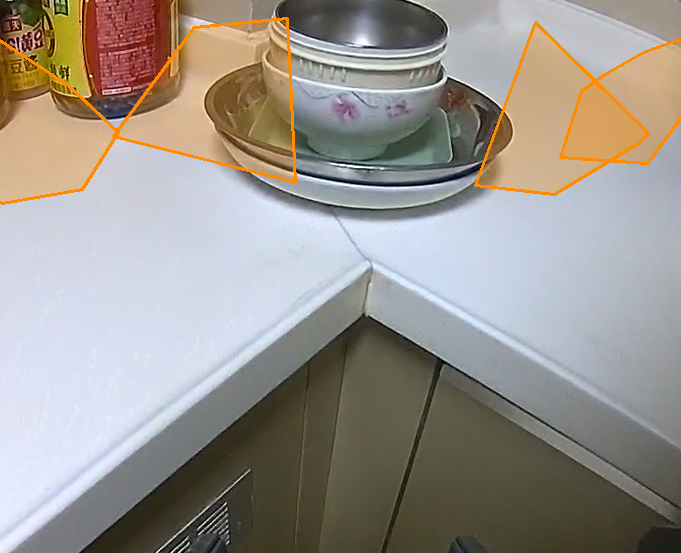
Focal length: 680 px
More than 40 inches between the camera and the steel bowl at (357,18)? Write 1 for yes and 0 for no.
0
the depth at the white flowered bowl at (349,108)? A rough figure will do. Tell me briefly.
Maybe 16 inches.
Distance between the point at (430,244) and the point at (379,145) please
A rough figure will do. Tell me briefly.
Around 3 inches, point to point.
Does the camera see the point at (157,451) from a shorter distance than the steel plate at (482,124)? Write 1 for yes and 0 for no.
1
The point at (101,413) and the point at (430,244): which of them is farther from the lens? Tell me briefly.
The point at (430,244).
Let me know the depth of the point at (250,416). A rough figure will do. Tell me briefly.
Estimated at 16 inches.
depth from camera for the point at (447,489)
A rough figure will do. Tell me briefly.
Roughly 19 inches from the viewpoint.
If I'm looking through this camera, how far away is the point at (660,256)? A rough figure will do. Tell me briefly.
About 18 inches.
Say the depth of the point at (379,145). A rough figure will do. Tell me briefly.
About 17 inches.
